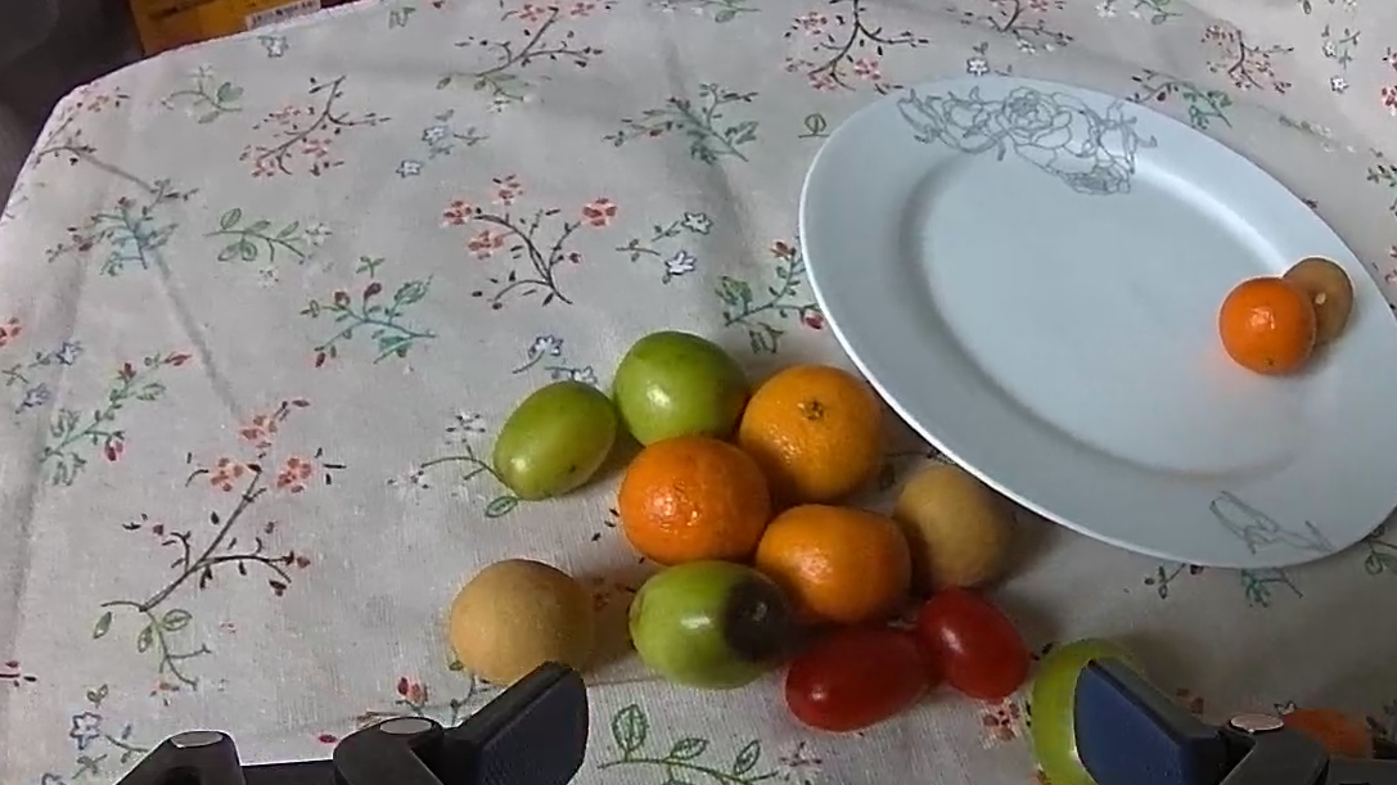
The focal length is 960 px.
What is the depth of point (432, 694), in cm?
19.1
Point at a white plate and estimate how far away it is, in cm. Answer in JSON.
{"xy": [1021, 256], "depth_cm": 29.1}
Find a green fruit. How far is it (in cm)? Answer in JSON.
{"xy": [706, 622], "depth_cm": 18.2}
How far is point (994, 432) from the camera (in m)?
0.23
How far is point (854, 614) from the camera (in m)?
0.20
